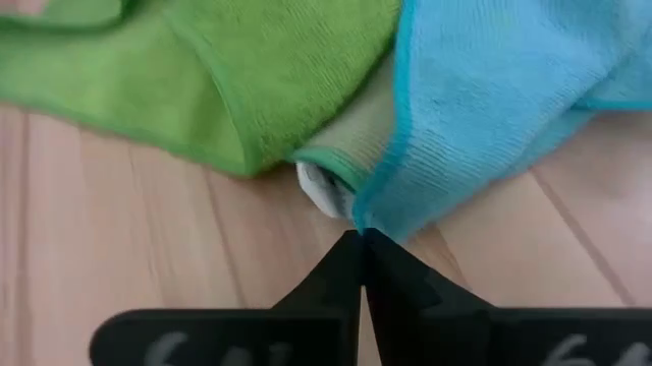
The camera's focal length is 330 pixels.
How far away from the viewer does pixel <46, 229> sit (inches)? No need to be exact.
Somewhere near 5 in.
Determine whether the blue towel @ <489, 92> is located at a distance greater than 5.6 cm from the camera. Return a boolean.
true
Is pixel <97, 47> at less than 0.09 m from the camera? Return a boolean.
false
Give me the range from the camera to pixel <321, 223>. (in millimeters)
That's 128 mm.
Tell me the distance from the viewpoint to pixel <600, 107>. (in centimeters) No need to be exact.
Roughly 12 cm.
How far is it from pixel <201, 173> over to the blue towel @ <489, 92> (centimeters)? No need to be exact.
12 cm
